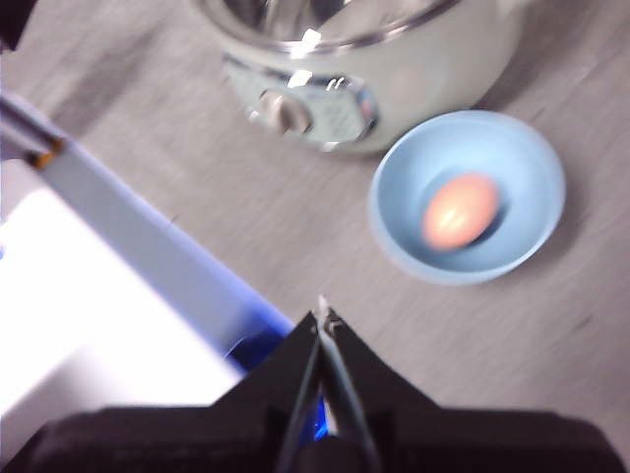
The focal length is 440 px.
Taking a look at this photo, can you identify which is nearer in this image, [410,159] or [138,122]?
[410,159]

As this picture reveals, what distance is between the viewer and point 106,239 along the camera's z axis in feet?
1.43

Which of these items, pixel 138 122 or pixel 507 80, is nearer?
pixel 507 80

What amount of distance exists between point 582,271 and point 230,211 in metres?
0.29

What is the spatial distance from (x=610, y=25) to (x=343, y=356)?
41.2 centimetres

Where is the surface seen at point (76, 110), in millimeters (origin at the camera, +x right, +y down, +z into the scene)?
(-279, -141, 506)

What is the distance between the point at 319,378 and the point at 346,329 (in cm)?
1.5

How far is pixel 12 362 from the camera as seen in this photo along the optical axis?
41.0 centimetres

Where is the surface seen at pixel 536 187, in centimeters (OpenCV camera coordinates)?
(14.6, -3.2, 30.4)

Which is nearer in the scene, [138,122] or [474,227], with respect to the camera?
[474,227]

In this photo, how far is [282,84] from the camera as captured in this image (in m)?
0.30

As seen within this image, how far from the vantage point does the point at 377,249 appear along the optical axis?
0.36m

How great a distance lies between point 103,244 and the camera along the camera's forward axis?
432 mm

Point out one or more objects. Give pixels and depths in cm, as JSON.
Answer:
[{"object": "egg", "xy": [461, 210], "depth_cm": 31.4}, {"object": "steamer", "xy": [394, 70], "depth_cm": 27.8}, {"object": "plate", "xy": [532, 162], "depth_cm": 30.5}]

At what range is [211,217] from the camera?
0.41 meters

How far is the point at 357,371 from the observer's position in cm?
9.3

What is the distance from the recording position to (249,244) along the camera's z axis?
39.1 cm

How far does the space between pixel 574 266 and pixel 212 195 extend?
307 millimetres
